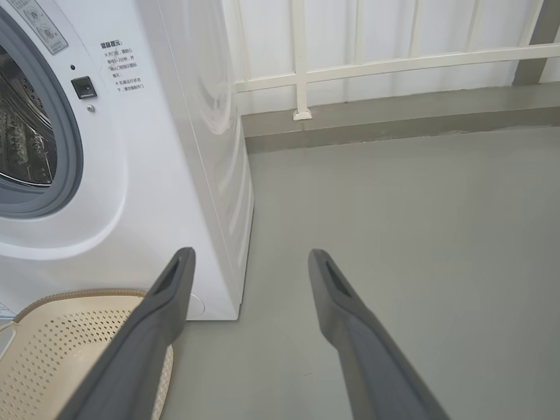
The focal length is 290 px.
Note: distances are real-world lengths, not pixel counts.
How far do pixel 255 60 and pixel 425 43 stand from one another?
59.1cm

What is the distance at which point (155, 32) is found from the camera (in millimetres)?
258

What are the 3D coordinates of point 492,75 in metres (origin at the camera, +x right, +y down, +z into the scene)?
(0.785, -0.499, 1.135)

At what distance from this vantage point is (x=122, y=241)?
0.40 m

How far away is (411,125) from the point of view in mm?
1017

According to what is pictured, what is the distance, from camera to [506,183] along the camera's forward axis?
78.4 cm

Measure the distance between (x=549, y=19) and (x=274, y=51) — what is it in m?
0.92

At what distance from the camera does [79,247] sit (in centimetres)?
41.6

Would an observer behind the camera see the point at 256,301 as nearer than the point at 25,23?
No

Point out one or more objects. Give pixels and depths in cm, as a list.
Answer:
- white railing [396, 64]: 104.2 cm

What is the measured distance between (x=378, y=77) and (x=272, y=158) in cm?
52.1

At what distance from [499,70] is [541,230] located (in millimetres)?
775

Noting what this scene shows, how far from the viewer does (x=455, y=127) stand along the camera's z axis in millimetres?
1024

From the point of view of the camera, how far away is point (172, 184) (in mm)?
339

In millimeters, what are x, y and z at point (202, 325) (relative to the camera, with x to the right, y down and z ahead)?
(-150, 224, 537)

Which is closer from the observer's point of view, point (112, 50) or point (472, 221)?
point (112, 50)

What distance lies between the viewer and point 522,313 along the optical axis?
51.2 cm

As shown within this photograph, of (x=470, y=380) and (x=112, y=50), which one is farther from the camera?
(x=470, y=380)
